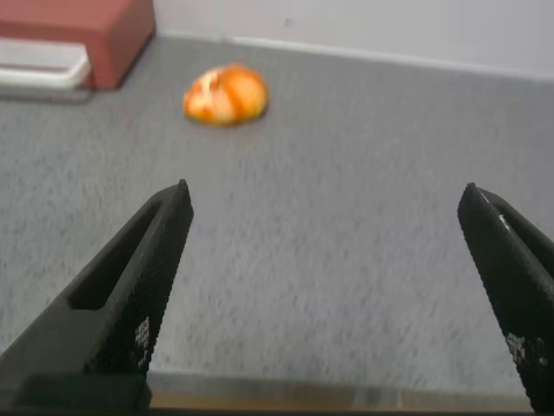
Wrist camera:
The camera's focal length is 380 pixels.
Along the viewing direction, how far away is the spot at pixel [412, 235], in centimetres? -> Around 35.2 cm.
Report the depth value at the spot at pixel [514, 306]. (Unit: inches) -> Around 3.5 in.
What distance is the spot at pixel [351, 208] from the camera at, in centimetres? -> Around 37.4 cm.
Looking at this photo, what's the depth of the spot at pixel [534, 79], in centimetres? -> Around 63.3 cm.
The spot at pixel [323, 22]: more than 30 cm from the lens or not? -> Yes.
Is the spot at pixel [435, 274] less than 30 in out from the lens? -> Yes.
